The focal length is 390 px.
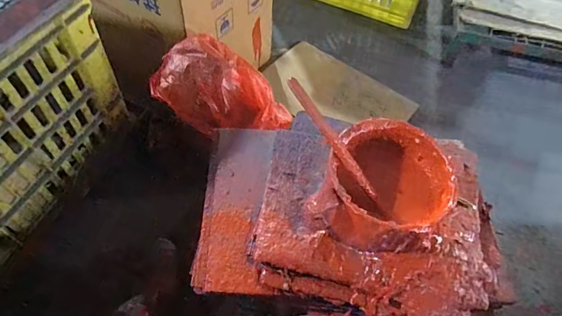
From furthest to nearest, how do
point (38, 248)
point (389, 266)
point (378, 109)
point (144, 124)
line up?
point (378, 109) > point (144, 124) > point (38, 248) > point (389, 266)

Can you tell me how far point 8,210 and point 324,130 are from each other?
51.6 centimetres

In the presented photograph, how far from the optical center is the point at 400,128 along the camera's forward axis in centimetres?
47.4

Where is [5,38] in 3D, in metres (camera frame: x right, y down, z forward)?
(-0.328, -0.142, 0.456)

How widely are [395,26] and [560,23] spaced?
0.426 metres

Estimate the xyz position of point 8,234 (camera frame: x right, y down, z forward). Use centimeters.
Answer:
(-44.1, 12.3, 62.2)

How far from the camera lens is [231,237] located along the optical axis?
50.9 centimetres

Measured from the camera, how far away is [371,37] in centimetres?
120.7

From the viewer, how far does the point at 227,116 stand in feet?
2.260

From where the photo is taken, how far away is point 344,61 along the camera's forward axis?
3.759 ft

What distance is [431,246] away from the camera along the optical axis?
43.9 cm

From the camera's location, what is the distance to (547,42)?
3.413ft

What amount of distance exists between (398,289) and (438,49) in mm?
915

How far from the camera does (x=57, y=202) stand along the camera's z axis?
70.3 cm

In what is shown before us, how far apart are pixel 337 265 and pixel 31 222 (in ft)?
1.759

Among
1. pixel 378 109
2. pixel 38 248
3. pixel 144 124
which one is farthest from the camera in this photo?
pixel 378 109

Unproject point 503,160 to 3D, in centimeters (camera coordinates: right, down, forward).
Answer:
(60.2, 0.8, 107.5)

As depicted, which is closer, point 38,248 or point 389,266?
point 389,266

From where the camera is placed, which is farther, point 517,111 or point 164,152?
point 517,111

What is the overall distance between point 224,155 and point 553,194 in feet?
3.092

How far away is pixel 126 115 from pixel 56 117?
0.184m

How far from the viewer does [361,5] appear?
4.049 ft

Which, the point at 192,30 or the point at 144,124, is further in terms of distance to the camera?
the point at 144,124
